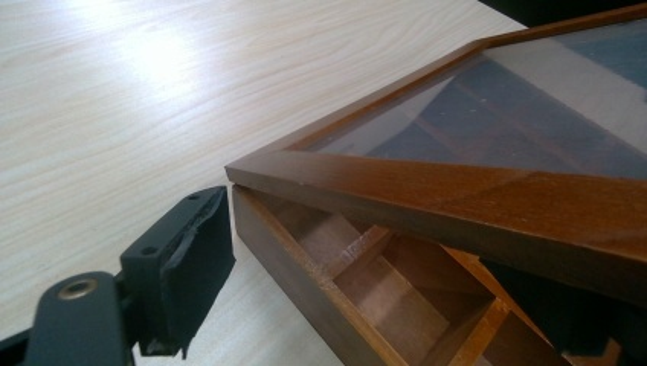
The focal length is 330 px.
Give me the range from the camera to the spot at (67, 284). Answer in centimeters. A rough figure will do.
6cm
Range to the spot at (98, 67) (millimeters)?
278mm
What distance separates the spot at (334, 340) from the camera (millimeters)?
163mm
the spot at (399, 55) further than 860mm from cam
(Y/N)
N
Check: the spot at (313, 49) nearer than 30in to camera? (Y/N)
Y
